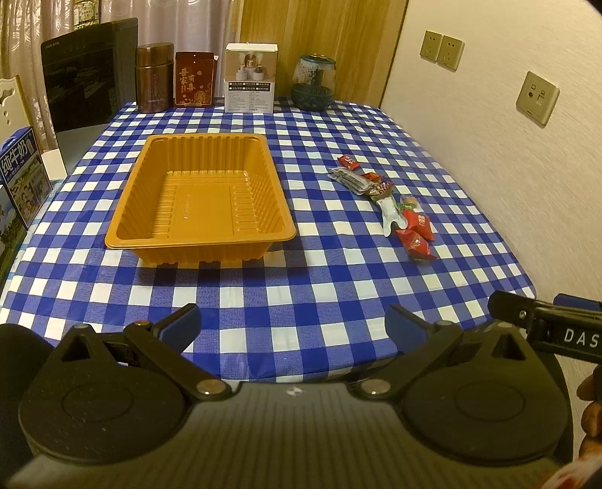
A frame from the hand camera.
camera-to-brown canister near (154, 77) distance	594 mm
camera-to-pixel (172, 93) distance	667 mm
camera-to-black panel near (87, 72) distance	627 mm
